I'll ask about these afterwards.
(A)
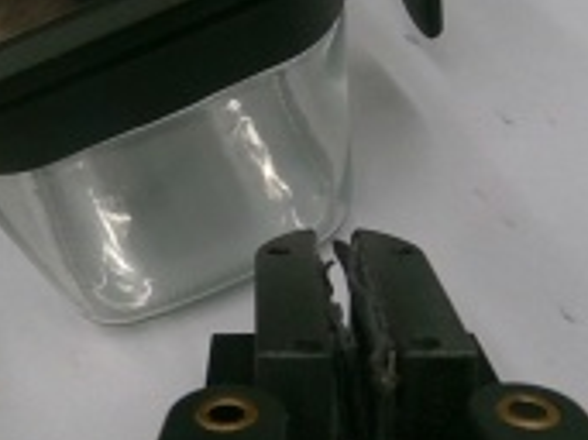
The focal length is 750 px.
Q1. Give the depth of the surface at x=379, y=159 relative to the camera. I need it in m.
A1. 0.190m

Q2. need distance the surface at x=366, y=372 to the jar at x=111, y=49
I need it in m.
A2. 0.053m

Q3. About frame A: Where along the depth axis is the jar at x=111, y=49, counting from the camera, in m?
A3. 0.097m

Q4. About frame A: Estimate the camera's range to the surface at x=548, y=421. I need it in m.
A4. 0.066m

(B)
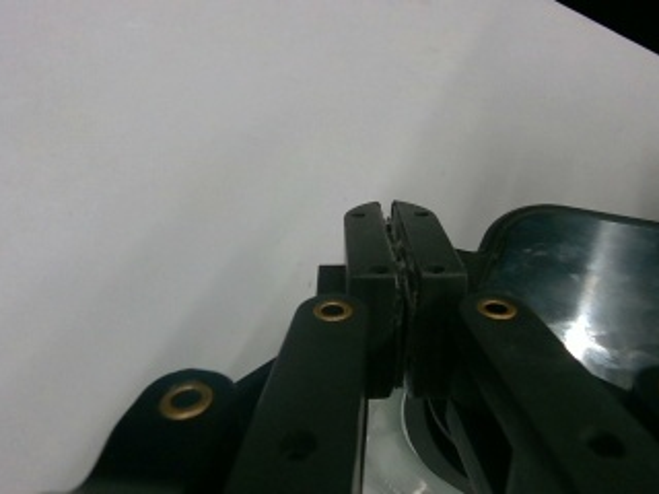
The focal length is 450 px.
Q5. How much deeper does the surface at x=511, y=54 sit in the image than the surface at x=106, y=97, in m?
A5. 0.098m

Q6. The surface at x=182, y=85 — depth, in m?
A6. 0.246m

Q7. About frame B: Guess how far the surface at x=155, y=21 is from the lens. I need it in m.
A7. 0.267m

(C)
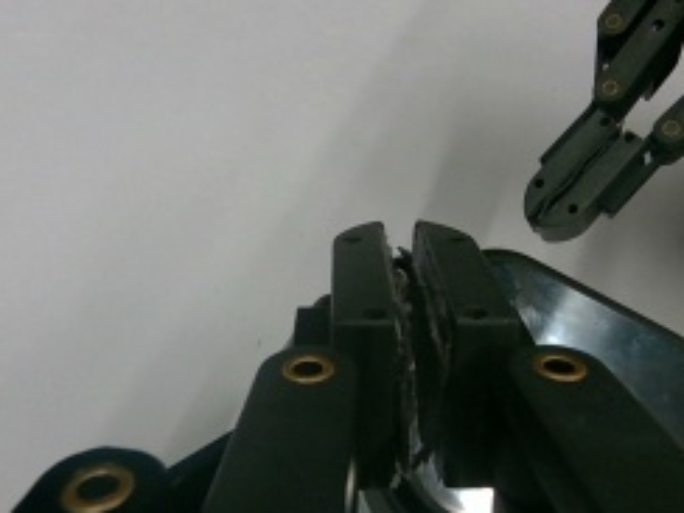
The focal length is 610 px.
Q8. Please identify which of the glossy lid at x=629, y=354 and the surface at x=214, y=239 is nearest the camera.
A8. the glossy lid at x=629, y=354

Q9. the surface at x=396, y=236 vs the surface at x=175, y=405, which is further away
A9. the surface at x=396, y=236

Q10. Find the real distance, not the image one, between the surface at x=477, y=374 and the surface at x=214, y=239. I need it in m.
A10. 0.177m

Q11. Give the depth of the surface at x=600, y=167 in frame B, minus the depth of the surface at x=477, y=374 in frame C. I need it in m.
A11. 0.210m

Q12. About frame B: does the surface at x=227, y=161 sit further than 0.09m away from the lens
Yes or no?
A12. yes

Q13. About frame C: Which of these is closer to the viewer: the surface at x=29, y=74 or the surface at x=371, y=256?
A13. the surface at x=371, y=256

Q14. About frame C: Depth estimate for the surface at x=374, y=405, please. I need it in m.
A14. 0.080m

